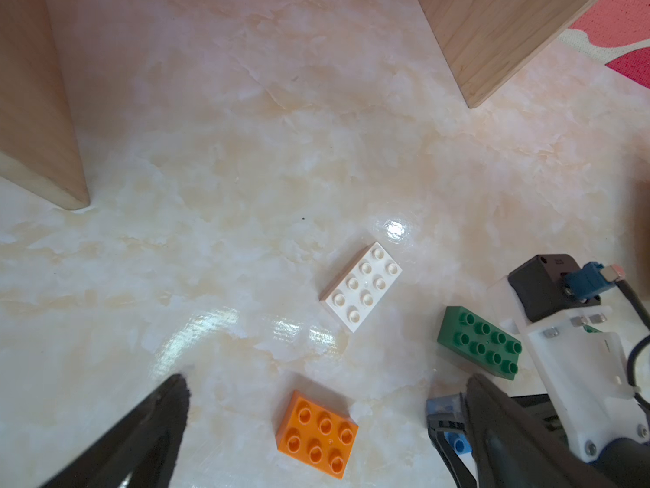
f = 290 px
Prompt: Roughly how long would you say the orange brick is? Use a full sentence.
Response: The object referred to as the orange brick is roughly 5.1 centimetres long.

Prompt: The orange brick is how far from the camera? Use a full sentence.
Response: Seen from the camera, the orange brick lies at a depth of 19.5 centimetres.

